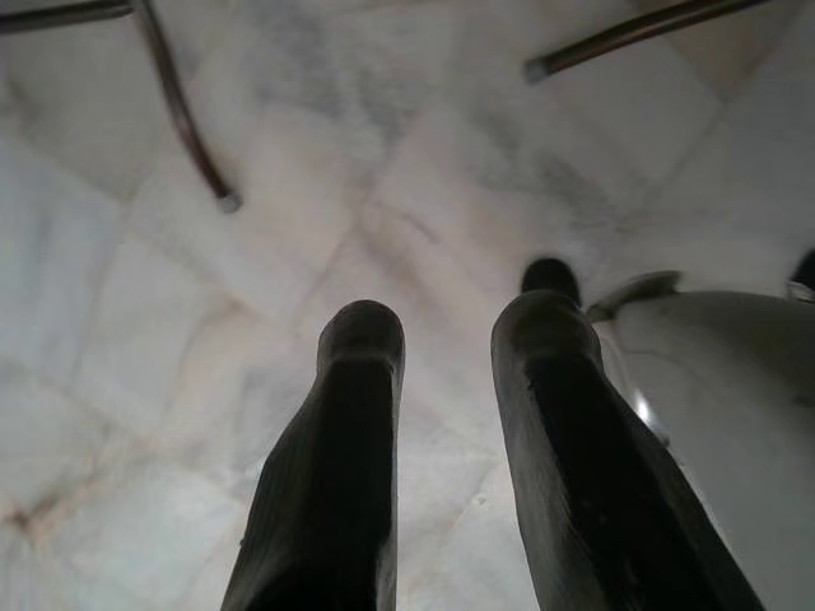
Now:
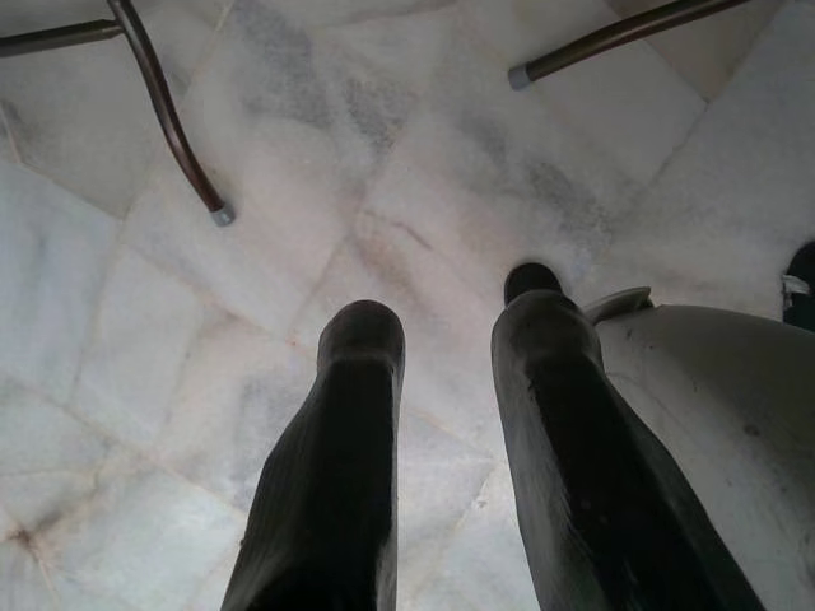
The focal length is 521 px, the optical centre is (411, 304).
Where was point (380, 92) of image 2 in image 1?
[392, 82]
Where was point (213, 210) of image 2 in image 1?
[220, 197]
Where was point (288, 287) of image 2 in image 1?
[293, 277]
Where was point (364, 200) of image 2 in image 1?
[373, 191]
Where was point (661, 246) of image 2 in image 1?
[672, 247]
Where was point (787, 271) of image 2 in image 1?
[793, 277]
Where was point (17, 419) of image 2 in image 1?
[16, 402]
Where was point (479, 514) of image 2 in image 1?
[479, 511]
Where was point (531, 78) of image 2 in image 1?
[548, 71]
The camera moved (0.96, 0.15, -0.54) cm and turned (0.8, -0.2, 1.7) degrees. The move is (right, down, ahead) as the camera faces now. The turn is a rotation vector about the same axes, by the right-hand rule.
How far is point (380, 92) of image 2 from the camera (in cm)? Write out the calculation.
Match in image 1: (392, 82)
Lens distortion: small
With the camera's turn undone = (392, 82) rotated by (-0.8, 0.2, -1.7) degrees = (387, 91)
Parallax in x = 387 − 380 = 7 px, too small to triangulate
Depth by eye ≈ 59.0 cm
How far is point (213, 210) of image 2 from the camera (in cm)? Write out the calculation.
Match in image 1: (220, 197)
Lens distortion: small
With the camera's turn undone = (220, 197) rotated by (-0.8, 0.2, -1.7) degrees = (220, 210)
Parallax in x = 220 − 213 = 7 px, too small to triangulate
Depth by eye ≈ 58.8 cm
